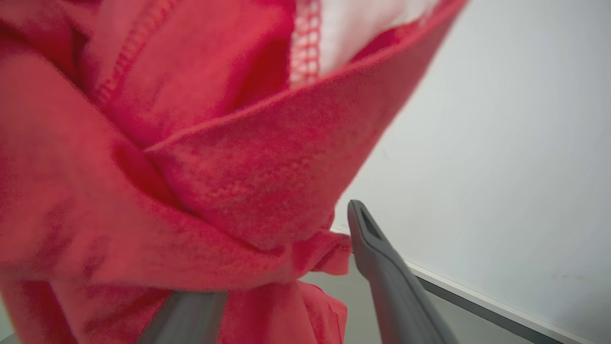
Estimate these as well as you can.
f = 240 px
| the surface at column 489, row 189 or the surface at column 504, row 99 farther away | The surface at column 489, row 189. |
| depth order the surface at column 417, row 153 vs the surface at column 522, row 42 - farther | The surface at column 417, row 153. |
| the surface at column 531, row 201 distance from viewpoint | 38.7 centimeters. |
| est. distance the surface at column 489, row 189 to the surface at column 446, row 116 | 16.6 centimeters. |
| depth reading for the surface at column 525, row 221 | 40.9 centimeters. |
